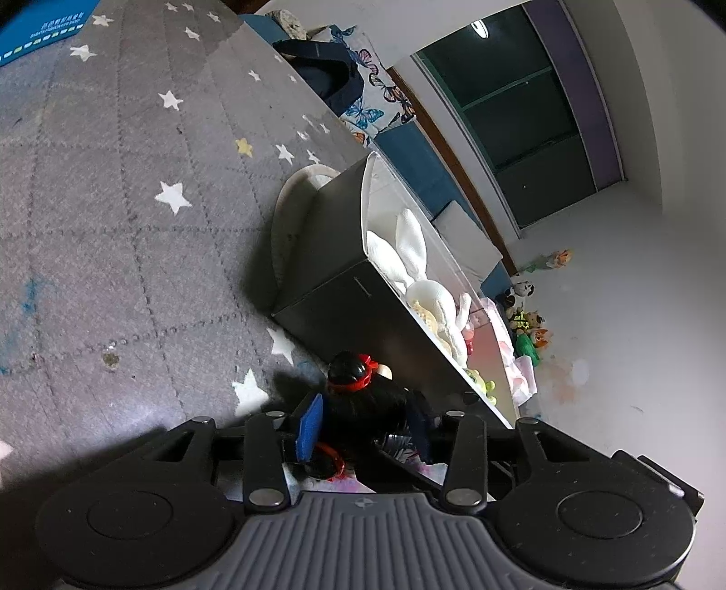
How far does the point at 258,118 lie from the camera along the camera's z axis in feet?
0.896

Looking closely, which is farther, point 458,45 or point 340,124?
point 458,45

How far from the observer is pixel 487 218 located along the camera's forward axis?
8.623ft

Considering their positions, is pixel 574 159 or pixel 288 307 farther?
pixel 574 159

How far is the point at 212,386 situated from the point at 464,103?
2.832m

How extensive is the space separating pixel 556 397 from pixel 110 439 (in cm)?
244.2

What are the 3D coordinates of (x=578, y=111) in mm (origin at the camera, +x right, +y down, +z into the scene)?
(1823, -1784, 2056)

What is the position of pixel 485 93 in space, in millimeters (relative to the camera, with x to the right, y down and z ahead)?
(943, -1784, 2114)

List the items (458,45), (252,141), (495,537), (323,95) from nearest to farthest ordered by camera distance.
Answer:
(495,537) < (252,141) < (323,95) < (458,45)

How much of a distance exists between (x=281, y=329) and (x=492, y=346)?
0.305 metres

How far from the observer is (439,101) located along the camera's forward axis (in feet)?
6.642

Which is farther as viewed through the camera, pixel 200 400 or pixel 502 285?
pixel 502 285

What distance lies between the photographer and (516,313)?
2470 mm

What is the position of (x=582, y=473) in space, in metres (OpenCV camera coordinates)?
(0.051, 0.036, 0.061)

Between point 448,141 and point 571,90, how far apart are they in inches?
50.07

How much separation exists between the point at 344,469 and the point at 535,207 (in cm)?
337.5

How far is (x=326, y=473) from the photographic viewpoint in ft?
0.470

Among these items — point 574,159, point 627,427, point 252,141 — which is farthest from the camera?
point 574,159

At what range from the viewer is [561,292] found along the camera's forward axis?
7.864ft

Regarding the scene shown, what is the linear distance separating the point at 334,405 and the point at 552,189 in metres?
3.367

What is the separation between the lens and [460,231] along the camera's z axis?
2040 mm

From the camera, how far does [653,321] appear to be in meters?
1.752

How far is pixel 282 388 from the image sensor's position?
178mm
